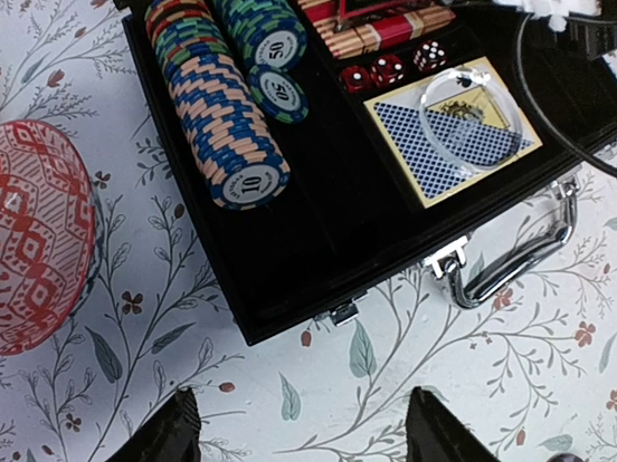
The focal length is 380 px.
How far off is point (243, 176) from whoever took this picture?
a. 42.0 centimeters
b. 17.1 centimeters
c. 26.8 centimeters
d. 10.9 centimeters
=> b
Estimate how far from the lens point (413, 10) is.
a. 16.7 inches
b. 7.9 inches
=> b
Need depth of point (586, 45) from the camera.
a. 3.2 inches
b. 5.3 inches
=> b
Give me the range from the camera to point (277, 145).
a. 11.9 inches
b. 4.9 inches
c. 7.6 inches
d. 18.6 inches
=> c
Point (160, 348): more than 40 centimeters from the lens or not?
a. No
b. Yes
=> a
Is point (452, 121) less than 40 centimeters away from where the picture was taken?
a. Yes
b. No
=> a
